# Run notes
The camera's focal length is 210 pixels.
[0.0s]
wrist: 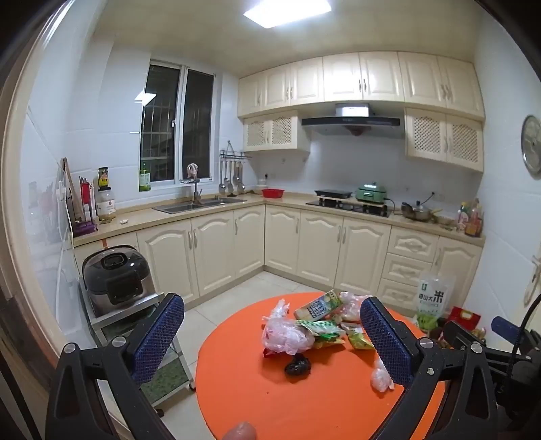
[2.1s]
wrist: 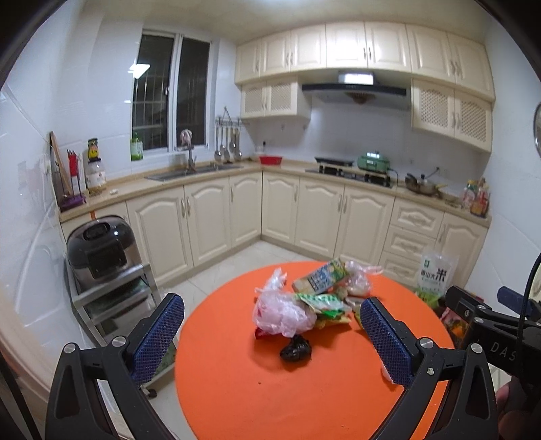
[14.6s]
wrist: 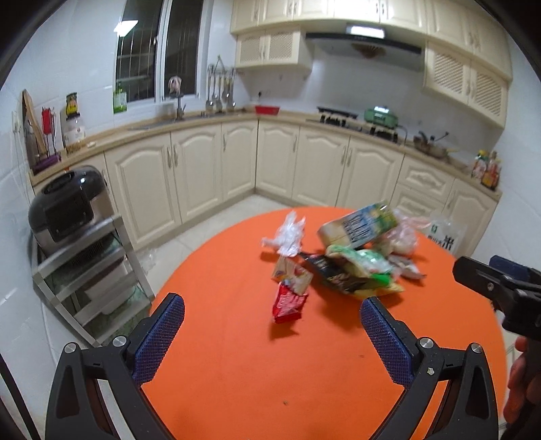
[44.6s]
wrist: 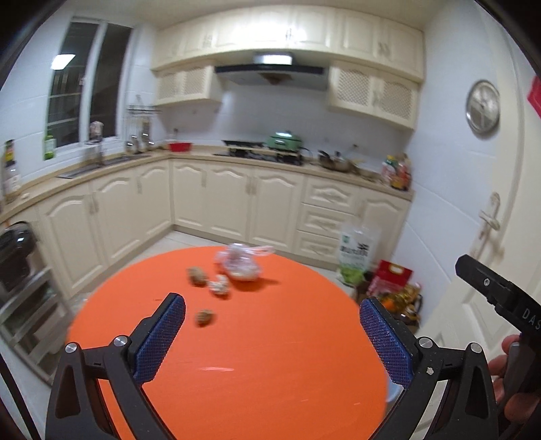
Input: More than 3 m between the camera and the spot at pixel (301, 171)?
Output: No.
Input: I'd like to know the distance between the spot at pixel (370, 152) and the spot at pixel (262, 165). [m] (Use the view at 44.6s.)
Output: The real-world distance between the spot at pixel (370, 152) and the spot at pixel (262, 165) is approximately 1.11 m.
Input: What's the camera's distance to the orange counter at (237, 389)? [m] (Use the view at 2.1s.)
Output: In camera coordinates, the orange counter at (237, 389) has a depth of 0.29 m.
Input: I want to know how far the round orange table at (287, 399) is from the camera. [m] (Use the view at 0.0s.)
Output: The distance from the camera to the round orange table at (287, 399) is 0.32 m.
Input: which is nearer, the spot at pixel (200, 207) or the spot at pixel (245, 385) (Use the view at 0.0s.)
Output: Of the spot at pixel (200, 207) and the spot at pixel (245, 385), the camera is closer to the spot at pixel (245, 385).
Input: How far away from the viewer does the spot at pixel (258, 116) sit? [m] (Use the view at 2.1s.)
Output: The distance from the camera to the spot at pixel (258, 116) is 2.10 m.
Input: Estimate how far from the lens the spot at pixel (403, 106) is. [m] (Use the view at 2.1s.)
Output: The spot at pixel (403, 106) lies at roughly 1.37 m from the camera.
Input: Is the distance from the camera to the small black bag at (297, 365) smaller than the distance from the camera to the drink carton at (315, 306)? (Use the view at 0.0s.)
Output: Yes.
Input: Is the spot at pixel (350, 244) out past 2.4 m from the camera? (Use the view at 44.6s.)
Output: No.
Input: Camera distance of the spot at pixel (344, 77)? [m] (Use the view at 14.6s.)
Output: The range from the camera to the spot at pixel (344, 77) is 1.61 m.
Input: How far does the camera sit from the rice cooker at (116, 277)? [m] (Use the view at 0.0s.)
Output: The rice cooker at (116, 277) is at a depth of 0.56 m.
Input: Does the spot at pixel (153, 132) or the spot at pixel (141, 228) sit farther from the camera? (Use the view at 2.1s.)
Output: Checking the spot at pixel (153, 132) against the spot at pixel (141, 228), the farther from the camera turns out to be the spot at pixel (153, 132).
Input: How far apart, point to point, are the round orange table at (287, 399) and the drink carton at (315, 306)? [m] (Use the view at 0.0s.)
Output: The direct distance between the round orange table at (287, 399) and the drink carton at (315, 306) works out to 0.26 m.
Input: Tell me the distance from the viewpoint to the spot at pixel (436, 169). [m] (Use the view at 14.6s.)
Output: The camera is separated from the spot at pixel (436, 169) by 1.14 m.
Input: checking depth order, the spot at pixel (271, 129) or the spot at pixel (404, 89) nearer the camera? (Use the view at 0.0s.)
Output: Comparing how far the spot at pixel (271, 129) and the spot at pixel (404, 89) are from the camera, the nearer is the spot at pixel (404, 89).
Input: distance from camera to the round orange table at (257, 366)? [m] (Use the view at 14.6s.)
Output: In camera coordinates, the round orange table at (257, 366) has a depth of 0.21 m.
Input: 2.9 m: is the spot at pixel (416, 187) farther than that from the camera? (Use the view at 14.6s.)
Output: No.
